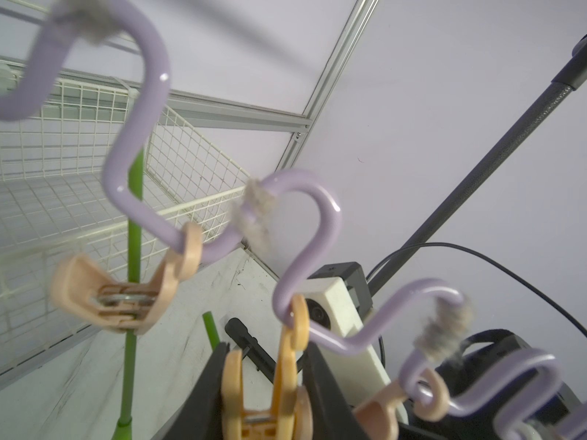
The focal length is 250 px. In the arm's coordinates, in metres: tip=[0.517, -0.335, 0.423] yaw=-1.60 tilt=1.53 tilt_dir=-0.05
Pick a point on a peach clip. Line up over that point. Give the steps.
Peach clip: pixel (285, 366)
Spot straight below the gripper: (268, 356)
Gap right in the picture ≈ -0.003 m
Gap up in the picture ≈ -0.015 m
Picture right, in the arm's axes = (cos(yaw), sin(yaw)) = (cos(-1.60), sin(-1.60)) = (-0.029, -1.000)
Picture up, in the arm's axes = (-sin(yaw), cos(yaw)) = (1.000, -0.029)
Move = gap right × picture right + gap up × picture up = -0.003 × (-0.029, -1.000) + (-0.015) × (1.000, -0.029) = (-0.015, 0.003) m
New position = tip + move = (0.517, -0.335) + (-0.015, 0.003) = (0.502, -0.332) m
Length of the move = √((-0.015)² + 0.003²) = 0.015 m
Already lined up (within 0.02 m)? 0.015 < 0.02, so yes
